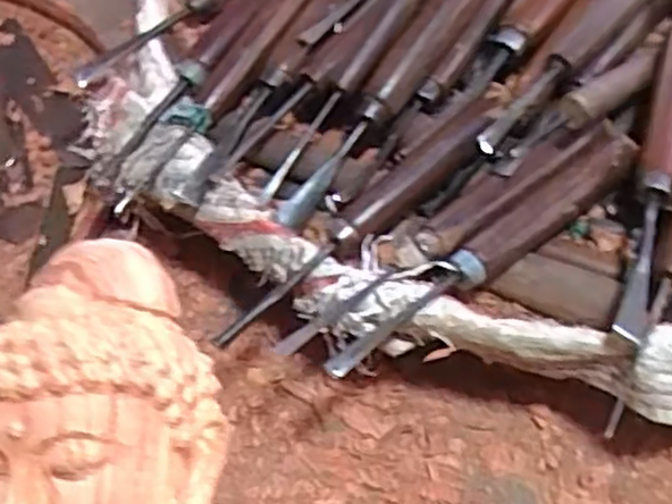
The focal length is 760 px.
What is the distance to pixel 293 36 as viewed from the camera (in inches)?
15.12

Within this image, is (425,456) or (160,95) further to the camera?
(160,95)

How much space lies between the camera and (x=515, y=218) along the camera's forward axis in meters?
0.324

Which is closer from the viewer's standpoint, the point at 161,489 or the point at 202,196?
the point at 161,489

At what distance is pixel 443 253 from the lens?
1.059 feet

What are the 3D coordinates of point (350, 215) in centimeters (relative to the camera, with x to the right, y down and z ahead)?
(0.7, -1.7, 34.2)

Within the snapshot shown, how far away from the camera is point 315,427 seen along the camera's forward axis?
1.205 ft

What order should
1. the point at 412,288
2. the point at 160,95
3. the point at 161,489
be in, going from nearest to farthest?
the point at 161,489, the point at 412,288, the point at 160,95

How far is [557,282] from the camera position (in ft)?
1.082

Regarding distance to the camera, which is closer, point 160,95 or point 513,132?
point 513,132

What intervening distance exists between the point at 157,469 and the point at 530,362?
17.5 cm

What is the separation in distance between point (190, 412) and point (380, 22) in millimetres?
237

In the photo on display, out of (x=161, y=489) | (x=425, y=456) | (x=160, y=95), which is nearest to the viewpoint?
(x=161, y=489)

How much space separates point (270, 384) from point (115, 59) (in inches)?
8.01

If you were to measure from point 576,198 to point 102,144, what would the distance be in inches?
9.42

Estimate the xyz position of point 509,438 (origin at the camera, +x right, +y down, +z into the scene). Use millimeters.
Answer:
(83, 89, 354)

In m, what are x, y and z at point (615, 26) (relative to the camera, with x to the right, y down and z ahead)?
(0.142, -0.115, 0.379)

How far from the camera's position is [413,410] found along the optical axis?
365 millimetres

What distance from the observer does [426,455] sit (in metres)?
0.353

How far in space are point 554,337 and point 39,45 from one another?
40.6cm

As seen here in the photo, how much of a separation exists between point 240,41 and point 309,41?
0.036 m

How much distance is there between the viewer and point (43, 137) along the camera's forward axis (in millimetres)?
480

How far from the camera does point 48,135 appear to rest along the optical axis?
0.482m
